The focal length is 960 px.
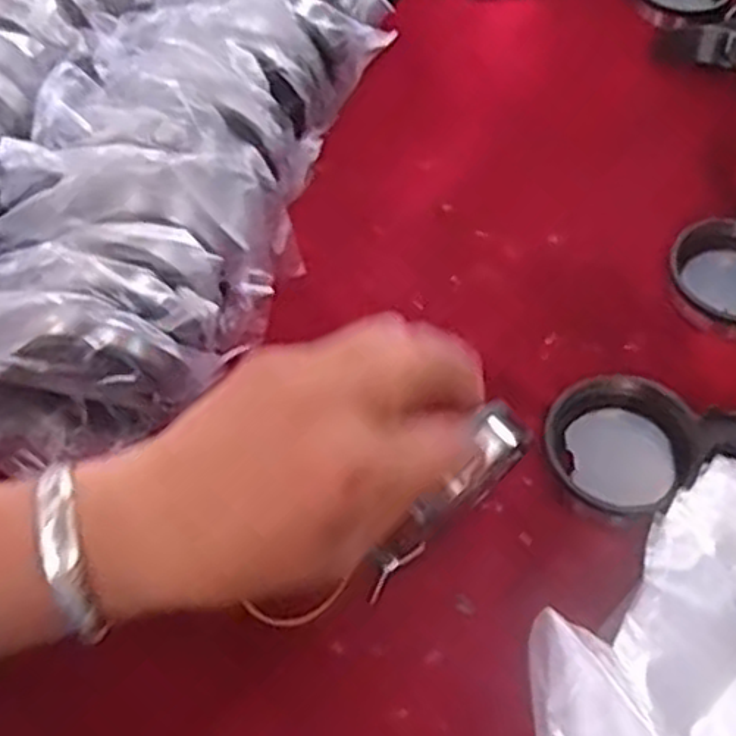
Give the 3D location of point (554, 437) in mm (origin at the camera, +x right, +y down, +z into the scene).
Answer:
(90, 33, 451)

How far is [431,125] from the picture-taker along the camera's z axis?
1.948ft

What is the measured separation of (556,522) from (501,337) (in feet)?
0.354

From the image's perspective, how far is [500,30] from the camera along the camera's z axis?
0.659 meters

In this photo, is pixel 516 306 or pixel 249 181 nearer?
pixel 249 181

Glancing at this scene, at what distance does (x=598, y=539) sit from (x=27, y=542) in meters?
0.244

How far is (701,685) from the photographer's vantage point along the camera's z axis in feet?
1.226

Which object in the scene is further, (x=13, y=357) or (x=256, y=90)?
(x=256, y=90)

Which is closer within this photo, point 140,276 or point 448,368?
point 448,368

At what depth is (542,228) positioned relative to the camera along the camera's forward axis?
54.6 cm

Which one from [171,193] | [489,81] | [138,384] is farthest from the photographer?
[489,81]

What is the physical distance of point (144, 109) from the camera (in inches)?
18.99

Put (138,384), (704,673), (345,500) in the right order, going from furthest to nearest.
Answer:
(138,384) → (704,673) → (345,500)

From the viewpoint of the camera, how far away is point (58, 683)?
0.385m

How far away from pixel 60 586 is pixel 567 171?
392mm

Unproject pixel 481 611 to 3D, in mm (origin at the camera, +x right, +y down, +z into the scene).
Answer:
(49, 104, 407)

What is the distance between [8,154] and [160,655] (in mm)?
248

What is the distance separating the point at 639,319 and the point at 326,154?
0.688 ft

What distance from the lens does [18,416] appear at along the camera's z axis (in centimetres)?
43.3

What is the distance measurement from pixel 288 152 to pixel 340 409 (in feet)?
0.882

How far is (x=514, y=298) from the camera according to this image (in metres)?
0.514

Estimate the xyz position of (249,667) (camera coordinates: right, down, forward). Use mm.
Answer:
(-47, 121, 393)

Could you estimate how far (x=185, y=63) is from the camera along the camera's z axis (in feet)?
1.599
